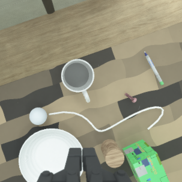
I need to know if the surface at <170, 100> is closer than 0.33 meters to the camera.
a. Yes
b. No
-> b.
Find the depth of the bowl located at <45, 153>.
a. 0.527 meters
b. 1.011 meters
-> a.
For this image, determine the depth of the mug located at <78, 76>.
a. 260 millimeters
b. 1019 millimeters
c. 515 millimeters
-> c.
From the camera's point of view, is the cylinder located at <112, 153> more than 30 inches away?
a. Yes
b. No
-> b.
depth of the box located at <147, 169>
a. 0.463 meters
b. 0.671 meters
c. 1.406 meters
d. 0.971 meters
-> a.
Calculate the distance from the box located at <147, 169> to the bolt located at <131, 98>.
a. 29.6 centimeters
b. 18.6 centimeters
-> b.
